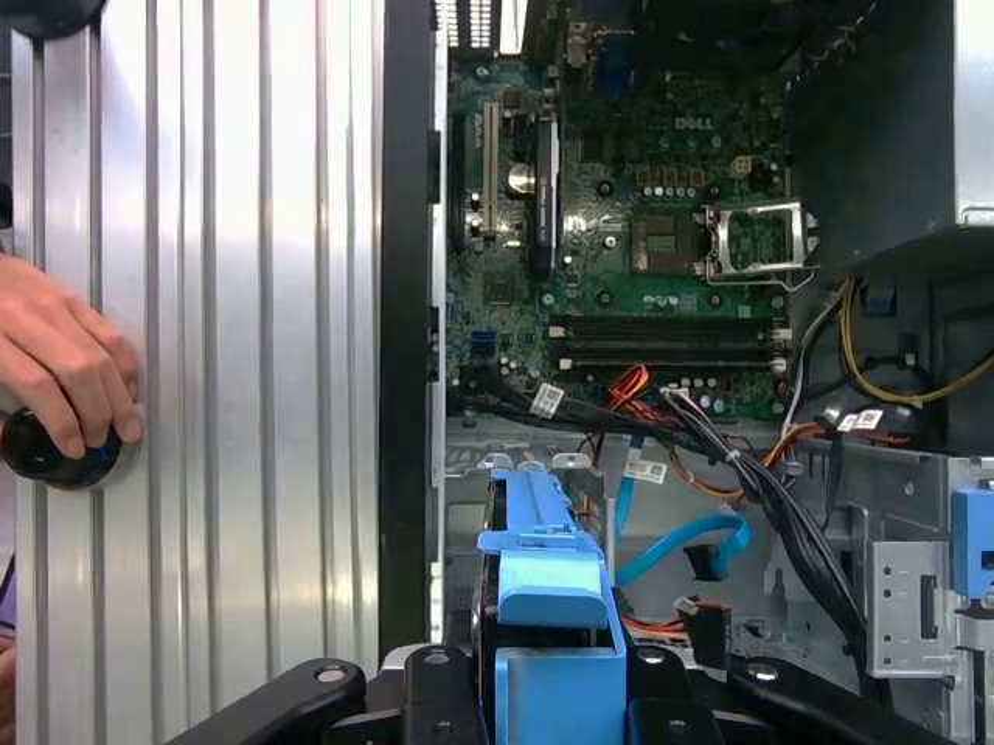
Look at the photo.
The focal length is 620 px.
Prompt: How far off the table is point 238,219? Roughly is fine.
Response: 0mm.

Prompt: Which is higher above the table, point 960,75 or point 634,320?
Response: Point 960,75.

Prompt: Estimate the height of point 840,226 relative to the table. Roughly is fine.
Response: 65mm.

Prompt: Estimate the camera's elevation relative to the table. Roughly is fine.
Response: 428mm.

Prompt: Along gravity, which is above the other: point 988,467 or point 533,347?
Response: Point 988,467.

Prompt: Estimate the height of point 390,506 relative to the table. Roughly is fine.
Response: 174mm.

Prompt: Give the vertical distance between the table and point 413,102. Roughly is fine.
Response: 175mm.

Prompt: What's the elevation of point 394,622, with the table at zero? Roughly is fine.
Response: 174mm.

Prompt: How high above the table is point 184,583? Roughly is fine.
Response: 0mm.

